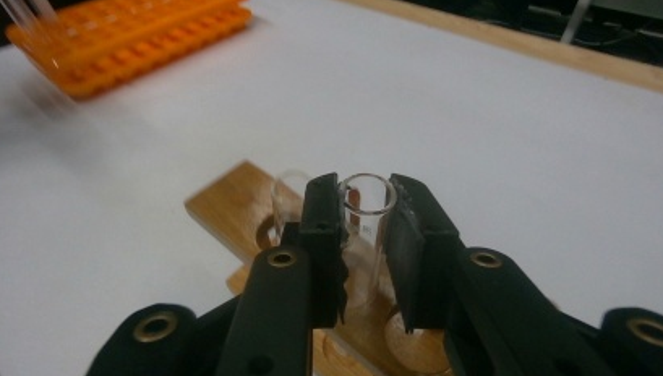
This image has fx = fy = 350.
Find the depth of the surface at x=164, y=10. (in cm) Approx. 39.4 centimetres.
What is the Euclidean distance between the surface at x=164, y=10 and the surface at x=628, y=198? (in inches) Approx. 18.6 inches.
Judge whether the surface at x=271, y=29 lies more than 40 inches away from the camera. Nope.
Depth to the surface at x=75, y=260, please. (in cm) Approx. 23.1 centimetres.
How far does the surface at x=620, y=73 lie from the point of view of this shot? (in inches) Approx. 15.2 inches.
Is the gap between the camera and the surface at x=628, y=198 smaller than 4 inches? Nope.
